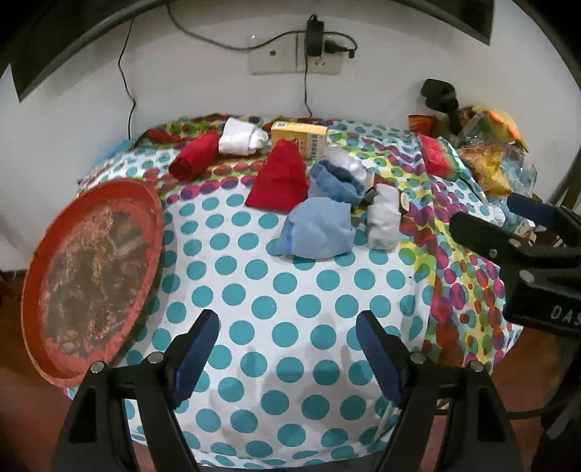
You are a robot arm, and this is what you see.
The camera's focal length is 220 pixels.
> For this image, determine the depth of the darker blue roll at x=337, y=183.
That's 22.7 centimetres.
> closer one? the spot at x=149, y=281 / the yellow box at x=299, y=136
The spot at x=149, y=281 is closer.
> Please report the distance between the lens and the red roll at x=194, y=154.
I'd say 28.5 centimetres.
> Camera distance of the spot at x=395, y=159?
Depth: 34.7 centimetres.
> What's the depth to the red folded cloth at x=279, y=179?
It's about 26.5 centimetres away.
> What depth does the camera see the white roll at x=241, y=138 at?
The camera is 31.6 centimetres from the white roll at x=241, y=138.
> Which of the spot at x=431, y=212 or the spot at x=381, y=401 is the shorter distance from the camera?
Should be the spot at x=381, y=401.
